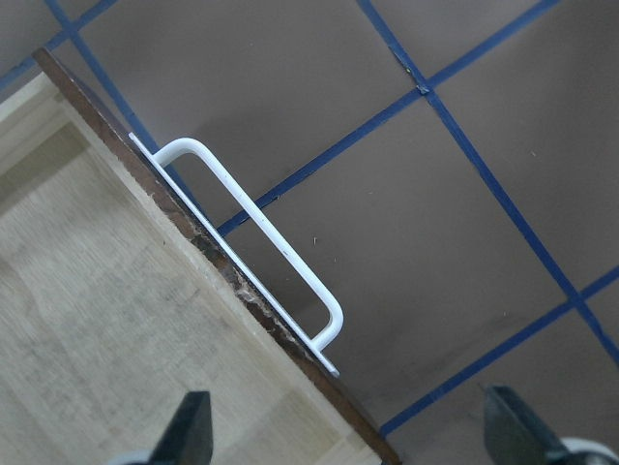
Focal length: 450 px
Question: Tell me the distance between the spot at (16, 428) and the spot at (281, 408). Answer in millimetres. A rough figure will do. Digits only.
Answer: 187

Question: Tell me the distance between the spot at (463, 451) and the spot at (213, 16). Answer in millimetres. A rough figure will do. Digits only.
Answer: 477

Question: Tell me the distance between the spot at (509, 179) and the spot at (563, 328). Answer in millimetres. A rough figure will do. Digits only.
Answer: 149

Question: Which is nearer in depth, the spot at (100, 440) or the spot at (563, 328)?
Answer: spot at (100, 440)

